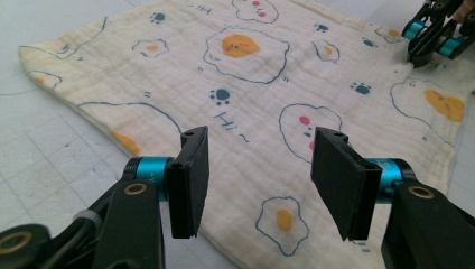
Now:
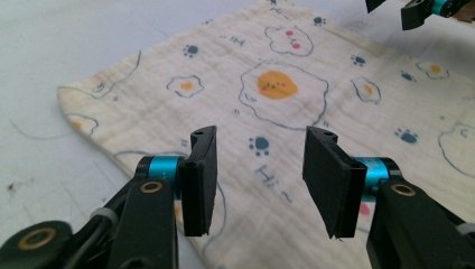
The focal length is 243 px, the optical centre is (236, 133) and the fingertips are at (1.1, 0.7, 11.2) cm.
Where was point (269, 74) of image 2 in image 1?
[233, 37]
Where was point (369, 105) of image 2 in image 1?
[327, 64]
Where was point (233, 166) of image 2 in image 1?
[194, 113]
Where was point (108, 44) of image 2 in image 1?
[73, 11]
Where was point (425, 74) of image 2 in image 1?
[383, 39]
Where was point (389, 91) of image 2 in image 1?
[348, 52]
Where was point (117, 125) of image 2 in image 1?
[81, 81]
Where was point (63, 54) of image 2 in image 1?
[25, 19]
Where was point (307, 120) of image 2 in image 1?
[267, 75]
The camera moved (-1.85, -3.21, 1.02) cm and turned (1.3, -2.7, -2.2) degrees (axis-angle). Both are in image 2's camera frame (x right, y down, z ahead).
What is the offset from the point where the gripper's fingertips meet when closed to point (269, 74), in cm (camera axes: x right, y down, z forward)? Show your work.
In image 1: (233, 37)
Lens distortion: small
With the camera's turn undone = (233, 37) rotated by (-1.3, 2.7, 2.2) degrees = (248, 43)
Shift in y = 43 − 74 = -31 px
Pixels from centre = 43 − 133 = -90 px
Depth = (focal length × move down − pixels from centre × move ahead) ÷ shift = (243 × (-3.21) − (-90) × 1.02) ÷ (-31) = (-780.03 − (-91.8)) ÷ (-31) = -688.23 ÷ (-31) = 22.2 cm
Right of the camera = (x − centre x) × depth ÷ focal length = (269 − 236) × 22.2 ÷ 243 = 3.0 cm
Down from the camera = (y − centre y) × depth ÷ focal length = (74 − 133) × 22.2 ÷ 243 = -5.4 cm
Offset = (right, down, depth) − fingertips = (3.0, -5.4, 22.2) − (1.1, 0.7, 11.2) = (1.9, -6.1, 11.0) cm
Is that point where the fingertips would close? no
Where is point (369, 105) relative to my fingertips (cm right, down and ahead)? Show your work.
In image 1: (327, 64)
Lens distortion: small
With the camera's turn undone = (327, 64) rotated by (-1.3, 2.7, 2.2) degrees = (342, 72)
Shift in y = 72 − 105 = -33 px
Pixels from centre = 72 − 133 = -61 px
Depth = (focal length × move down − pixels from centre × move ahead) ÷ shift = (243 × (-3.21) − (-61) × 1.02) ÷ (-33) = (-780.03 − (-62.22)) ÷ (-33) = -717.81 ÷ (-33) = 21.8 cm
Right of the camera = (x − centre x) × depth ÷ focal length = (369 − 236) × 21.8 ÷ 243 = 11.9 cm
Down from the camera = (y − centre y) × depth ÷ focal length = (105 − 133) × 21.8 ÷ 243 = -2.5 cm
Offset = (right, down, depth) − fingertips = (11.9, -2.5, 21.8) − (1.1, 0.7, 11.2) = (10.8, -3.2, 10.6) cm
Is that point where the fingertips would close? no
